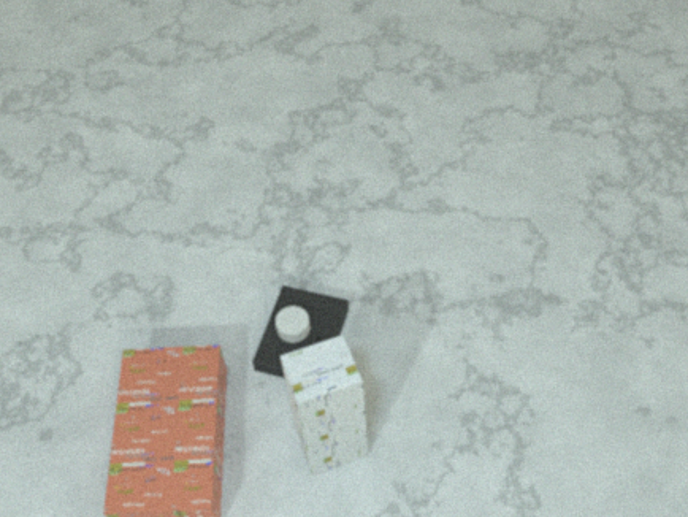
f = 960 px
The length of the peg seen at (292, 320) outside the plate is 17 mm.
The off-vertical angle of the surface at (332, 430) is 0 deg.
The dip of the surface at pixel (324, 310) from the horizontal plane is 0 deg.
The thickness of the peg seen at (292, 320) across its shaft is 39 mm.
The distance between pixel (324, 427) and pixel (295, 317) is 187 mm.
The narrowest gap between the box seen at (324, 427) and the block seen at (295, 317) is 43 mm.
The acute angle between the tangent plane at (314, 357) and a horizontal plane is 0 deg.
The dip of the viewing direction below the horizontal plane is 55 deg.
